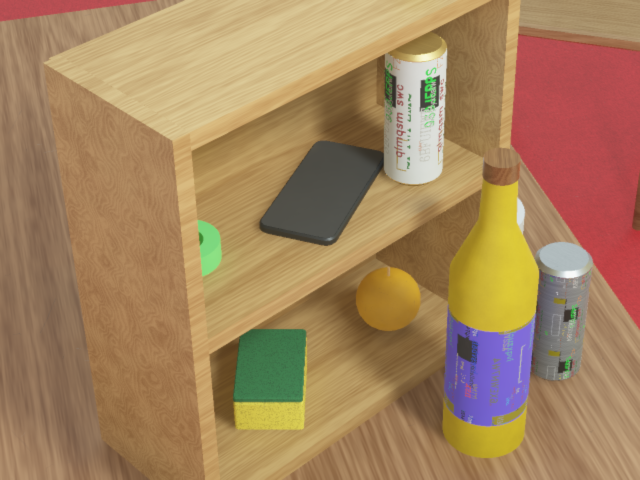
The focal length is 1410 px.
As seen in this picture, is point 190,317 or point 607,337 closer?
point 190,317

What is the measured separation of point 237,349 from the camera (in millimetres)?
1388

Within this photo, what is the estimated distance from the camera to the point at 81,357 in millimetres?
1406

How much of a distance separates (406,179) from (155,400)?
297 mm

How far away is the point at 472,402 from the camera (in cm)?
124.8

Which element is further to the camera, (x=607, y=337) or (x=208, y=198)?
(x=607, y=337)

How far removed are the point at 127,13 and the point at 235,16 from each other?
90.0cm

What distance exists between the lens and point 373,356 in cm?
137.6

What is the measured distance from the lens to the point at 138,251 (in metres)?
1.094

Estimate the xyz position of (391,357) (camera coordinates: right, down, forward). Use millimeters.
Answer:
(70, 114, 1374)

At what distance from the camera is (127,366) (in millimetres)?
1201

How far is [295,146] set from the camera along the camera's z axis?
4.358 feet

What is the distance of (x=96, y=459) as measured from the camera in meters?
1.292

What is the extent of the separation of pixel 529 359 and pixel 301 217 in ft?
0.775

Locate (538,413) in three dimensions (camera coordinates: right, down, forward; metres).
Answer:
(0.206, 0.163, 1.329)

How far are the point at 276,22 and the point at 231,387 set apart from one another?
1.270 feet

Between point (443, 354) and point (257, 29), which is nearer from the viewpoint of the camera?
point (257, 29)
